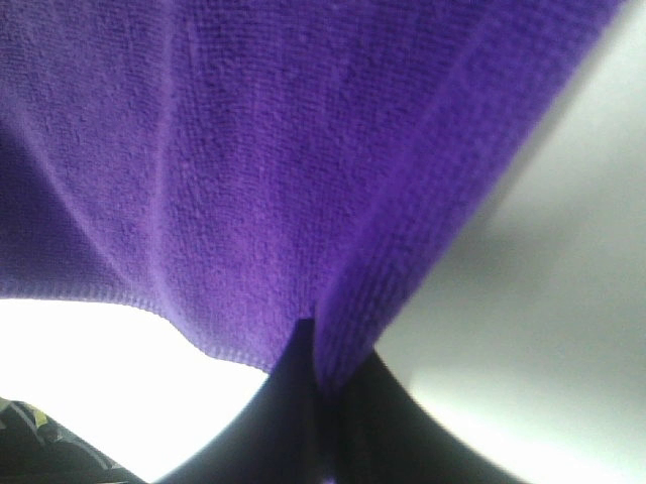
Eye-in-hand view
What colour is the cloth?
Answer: The cloth is purple.
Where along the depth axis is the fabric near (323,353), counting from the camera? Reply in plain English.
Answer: Depth: 10.0cm.
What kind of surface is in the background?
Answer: A plain, pale surface
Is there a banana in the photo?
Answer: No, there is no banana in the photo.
